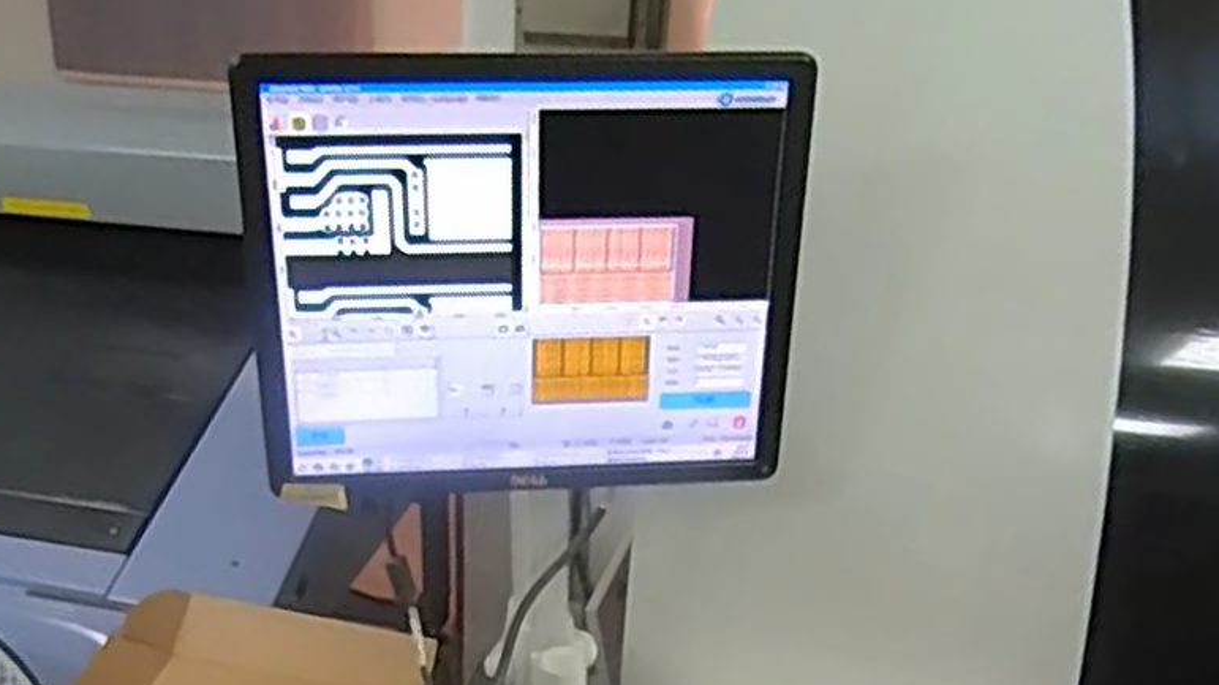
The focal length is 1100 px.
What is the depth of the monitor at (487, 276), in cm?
75.5
